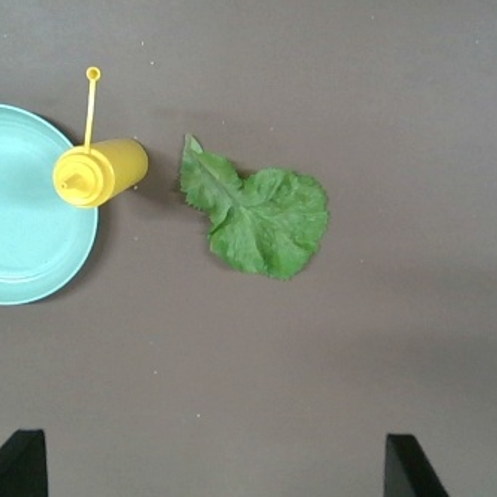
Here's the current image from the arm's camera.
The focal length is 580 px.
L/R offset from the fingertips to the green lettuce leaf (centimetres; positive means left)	-2.2
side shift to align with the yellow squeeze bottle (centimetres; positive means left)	+11.0
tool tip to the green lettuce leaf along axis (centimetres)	41.9
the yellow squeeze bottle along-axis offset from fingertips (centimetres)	27.3
